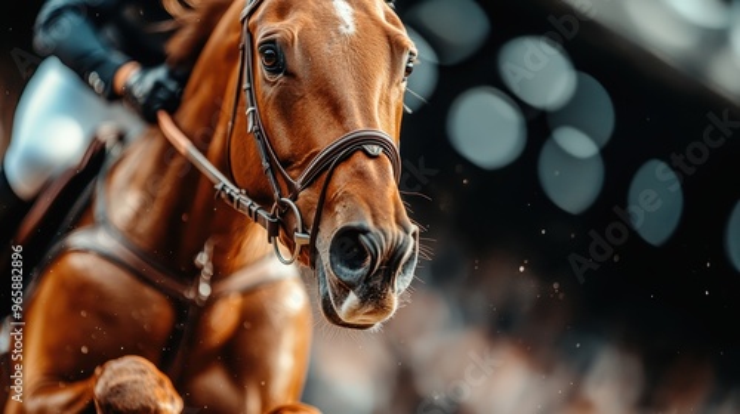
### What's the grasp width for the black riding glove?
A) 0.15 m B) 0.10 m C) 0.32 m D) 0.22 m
B)

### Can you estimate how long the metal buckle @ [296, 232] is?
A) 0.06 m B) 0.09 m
B)

